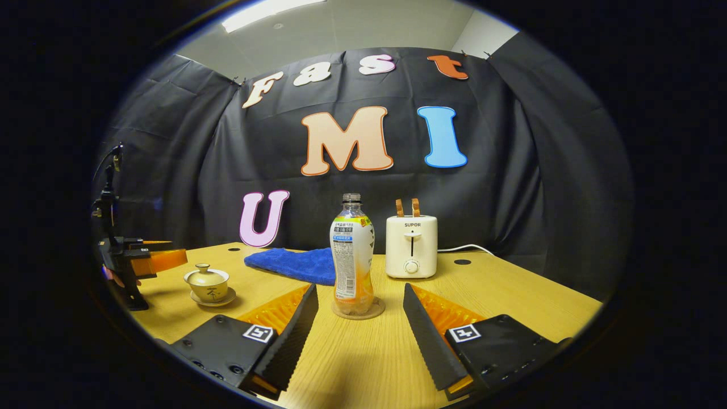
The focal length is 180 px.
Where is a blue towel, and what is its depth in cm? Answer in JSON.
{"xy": [306, 266], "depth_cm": 43.9}
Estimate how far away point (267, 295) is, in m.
0.294
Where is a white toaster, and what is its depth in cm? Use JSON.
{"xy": [410, 230], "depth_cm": 39.3}
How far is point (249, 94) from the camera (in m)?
0.889
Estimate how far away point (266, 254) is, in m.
0.491
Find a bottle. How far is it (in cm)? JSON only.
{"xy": [352, 228], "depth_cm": 23.1}
